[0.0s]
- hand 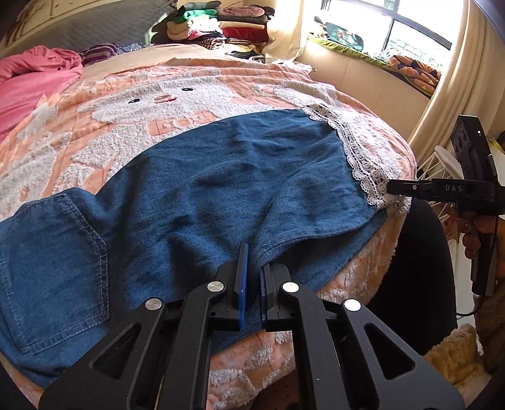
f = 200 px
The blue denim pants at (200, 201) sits 14.2 cm from the camera.
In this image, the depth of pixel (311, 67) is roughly 135.5 cm.
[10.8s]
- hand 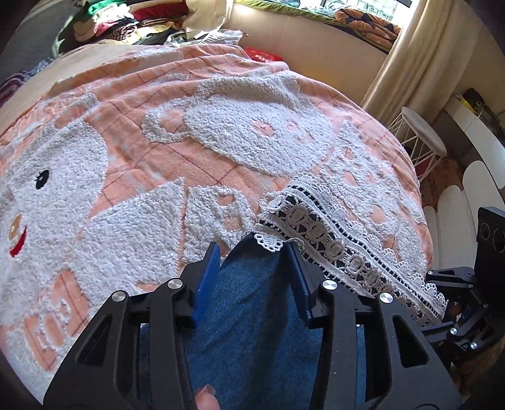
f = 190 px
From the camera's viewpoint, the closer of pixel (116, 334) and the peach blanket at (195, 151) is pixel (116, 334).
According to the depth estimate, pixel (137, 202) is 13.6 cm from the camera.
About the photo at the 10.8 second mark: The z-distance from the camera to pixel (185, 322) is 6.2 cm.
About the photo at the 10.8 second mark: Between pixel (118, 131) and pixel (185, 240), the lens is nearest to pixel (185, 240).
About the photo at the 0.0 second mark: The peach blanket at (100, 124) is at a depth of 23.2 cm.
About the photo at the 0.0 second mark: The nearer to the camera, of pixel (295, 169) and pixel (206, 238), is pixel (206, 238).
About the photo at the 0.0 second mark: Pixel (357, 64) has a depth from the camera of 121.7 cm.
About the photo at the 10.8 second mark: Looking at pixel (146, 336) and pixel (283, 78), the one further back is pixel (283, 78).
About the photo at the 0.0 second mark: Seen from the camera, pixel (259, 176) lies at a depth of 17.2 cm.
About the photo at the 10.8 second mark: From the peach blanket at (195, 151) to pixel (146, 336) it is 15.2 cm.
